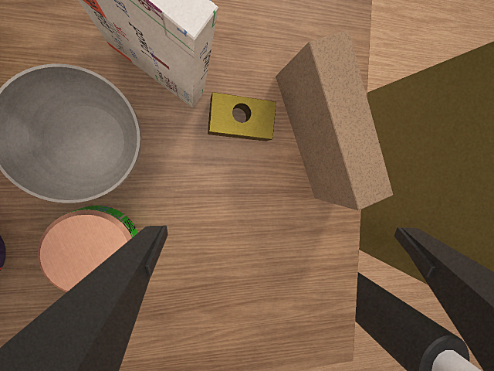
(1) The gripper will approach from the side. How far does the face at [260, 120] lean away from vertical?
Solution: 90 degrees.
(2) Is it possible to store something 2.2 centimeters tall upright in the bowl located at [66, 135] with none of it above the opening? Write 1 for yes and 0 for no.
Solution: 1
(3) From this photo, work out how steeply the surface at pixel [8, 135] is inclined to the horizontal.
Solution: 76 degrees.
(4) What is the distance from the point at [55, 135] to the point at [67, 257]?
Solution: 12.1 centimeters.
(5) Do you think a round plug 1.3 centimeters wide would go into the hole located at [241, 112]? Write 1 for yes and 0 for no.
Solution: 1
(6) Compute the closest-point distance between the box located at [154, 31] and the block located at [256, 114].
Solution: 0.9 centimeters.
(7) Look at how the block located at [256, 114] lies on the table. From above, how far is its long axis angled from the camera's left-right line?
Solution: 5 degrees.
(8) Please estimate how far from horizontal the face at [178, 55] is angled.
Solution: 90 degrees.
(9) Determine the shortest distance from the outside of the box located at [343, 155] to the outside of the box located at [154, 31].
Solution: 8.8 centimeters.
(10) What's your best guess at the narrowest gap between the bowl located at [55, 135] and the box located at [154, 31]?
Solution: 3.4 centimeters.
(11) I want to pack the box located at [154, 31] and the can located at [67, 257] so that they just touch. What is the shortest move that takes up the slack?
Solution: 13.8 centimeters.
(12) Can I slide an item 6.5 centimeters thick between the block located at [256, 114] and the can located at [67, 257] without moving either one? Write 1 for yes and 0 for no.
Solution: 1
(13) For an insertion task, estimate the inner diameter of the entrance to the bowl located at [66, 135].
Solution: 11.2 centimeters.
